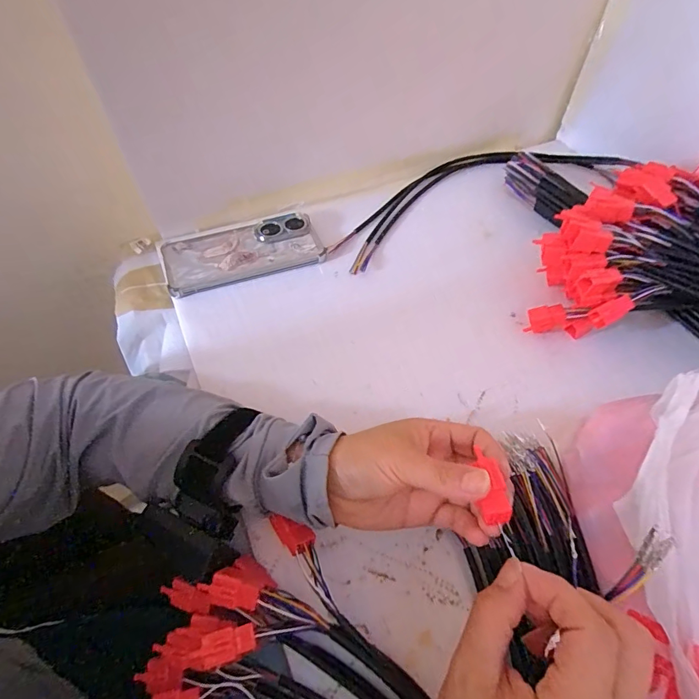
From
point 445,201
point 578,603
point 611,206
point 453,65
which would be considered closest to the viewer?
point 578,603

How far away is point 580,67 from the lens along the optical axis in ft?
1.766

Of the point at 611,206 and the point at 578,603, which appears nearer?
the point at 578,603

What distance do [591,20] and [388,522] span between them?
583 mm

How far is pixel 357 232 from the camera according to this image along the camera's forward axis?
487 mm

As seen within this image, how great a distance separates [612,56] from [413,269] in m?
0.368

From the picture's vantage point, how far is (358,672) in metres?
0.259

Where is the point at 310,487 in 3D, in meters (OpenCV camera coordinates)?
(-0.023, 0.082, 0.250)

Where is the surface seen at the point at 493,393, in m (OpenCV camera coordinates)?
(0.126, 0.039, 0.375)

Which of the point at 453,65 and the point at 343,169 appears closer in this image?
the point at 453,65

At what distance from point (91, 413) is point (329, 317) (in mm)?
214

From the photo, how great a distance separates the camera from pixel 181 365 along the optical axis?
387 mm

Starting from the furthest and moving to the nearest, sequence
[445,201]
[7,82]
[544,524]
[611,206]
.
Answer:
1. [445,201]
2. [611,206]
3. [7,82]
4. [544,524]

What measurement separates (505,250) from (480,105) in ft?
0.599

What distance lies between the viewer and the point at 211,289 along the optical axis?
43.2cm

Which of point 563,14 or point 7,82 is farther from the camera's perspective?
point 563,14

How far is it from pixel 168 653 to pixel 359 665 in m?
0.121

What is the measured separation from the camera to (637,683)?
0.170 m

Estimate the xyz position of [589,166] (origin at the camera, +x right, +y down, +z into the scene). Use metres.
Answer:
(0.306, -0.234, 0.555)

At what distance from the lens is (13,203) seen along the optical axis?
0.444 meters

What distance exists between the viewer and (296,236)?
46.8 centimetres

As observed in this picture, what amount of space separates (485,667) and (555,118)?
636 millimetres

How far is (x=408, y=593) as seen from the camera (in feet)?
0.940
